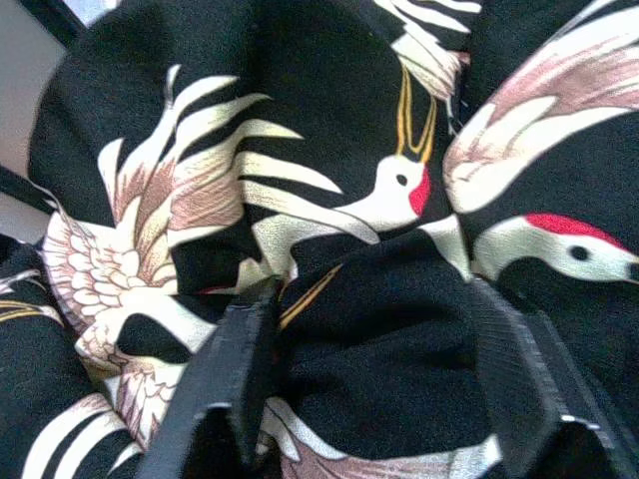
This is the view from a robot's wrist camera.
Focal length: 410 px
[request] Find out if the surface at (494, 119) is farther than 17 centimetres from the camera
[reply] No
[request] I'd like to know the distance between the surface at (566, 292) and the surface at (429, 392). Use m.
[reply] About 0.04 metres
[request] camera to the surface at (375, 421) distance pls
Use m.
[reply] About 0.10 metres
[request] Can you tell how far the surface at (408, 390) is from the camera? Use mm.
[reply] About 99 millimetres
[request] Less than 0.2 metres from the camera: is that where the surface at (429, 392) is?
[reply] Yes
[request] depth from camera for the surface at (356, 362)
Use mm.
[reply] About 103 millimetres
